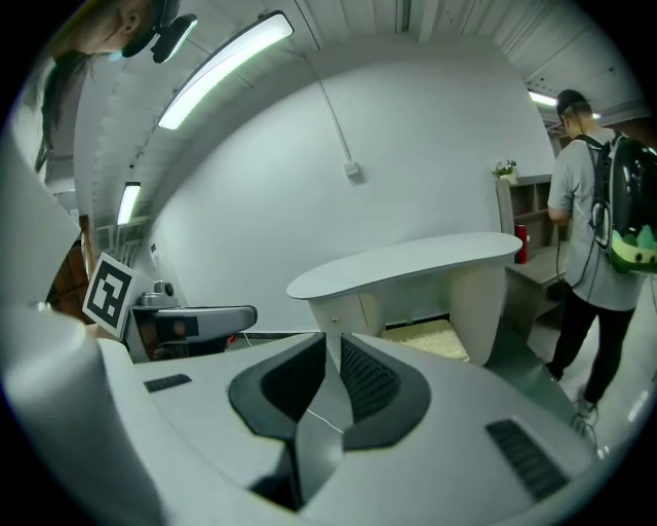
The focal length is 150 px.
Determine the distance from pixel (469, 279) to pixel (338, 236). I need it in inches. about 32.9 inches
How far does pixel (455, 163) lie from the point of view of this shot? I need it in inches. about 29.6 inches
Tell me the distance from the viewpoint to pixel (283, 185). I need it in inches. about 43.1 inches
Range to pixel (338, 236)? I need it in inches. about 44.0 inches
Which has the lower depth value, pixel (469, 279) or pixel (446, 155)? pixel (469, 279)
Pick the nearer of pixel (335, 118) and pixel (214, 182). pixel (335, 118)
